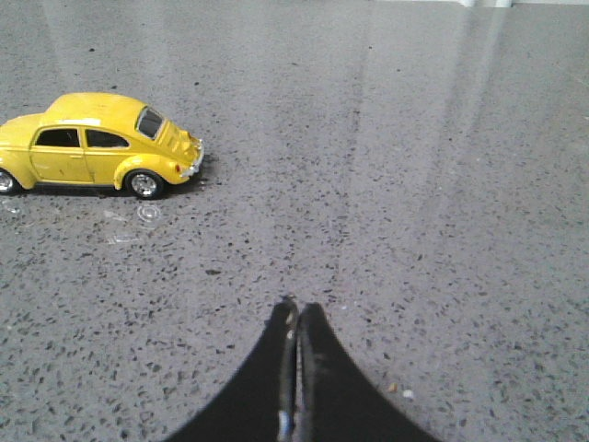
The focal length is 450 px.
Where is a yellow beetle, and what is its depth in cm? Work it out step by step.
Position in the image: (95, 138)
Edge pixels: (100, 186), (103, 93)
Size in the image = sqrt((103 - 100)^2 + (186 - 93)^2) = 93 px
Actual size ≈ 4.8 cm
Distance = focal length * actual size / size in the image = 450 * 4.8 / 93 = 23.2 cm
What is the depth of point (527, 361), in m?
0.160
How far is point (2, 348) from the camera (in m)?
0.155
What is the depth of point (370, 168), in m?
0.260
